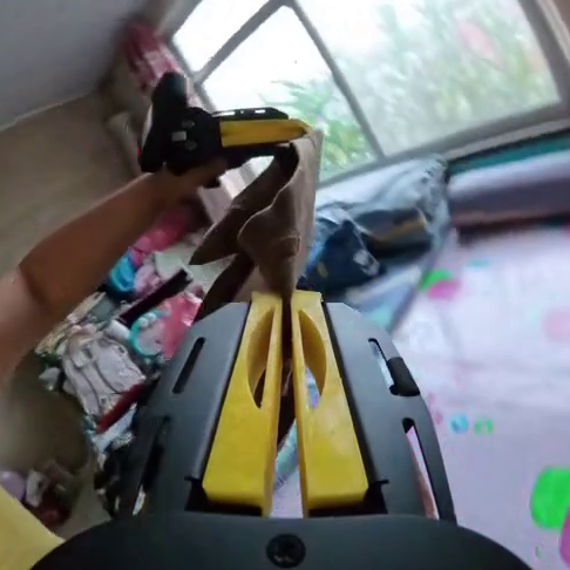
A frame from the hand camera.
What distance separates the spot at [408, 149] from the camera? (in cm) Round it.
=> 237 cm.
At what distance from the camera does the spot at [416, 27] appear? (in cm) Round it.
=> 172 cm.
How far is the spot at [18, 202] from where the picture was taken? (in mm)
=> 2850 mm.
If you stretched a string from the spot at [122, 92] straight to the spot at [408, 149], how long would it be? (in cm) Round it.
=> 331 cm.
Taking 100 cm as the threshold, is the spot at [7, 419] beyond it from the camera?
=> Yep.
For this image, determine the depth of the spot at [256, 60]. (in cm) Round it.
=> 255 cm.
